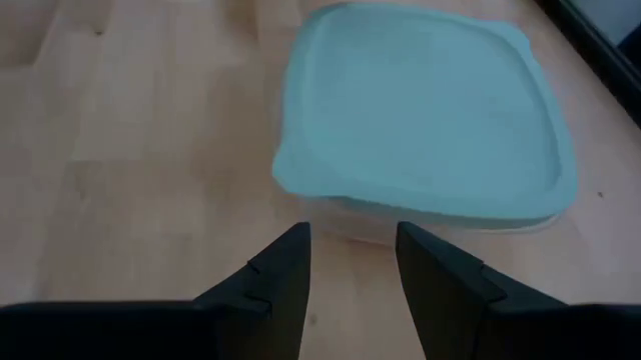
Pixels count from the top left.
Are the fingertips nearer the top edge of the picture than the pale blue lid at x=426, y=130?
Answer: no
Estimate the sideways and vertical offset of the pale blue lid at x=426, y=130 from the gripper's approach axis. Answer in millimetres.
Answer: 43mm right, 21mm up
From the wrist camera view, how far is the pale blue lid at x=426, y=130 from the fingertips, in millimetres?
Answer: roughly 85mm
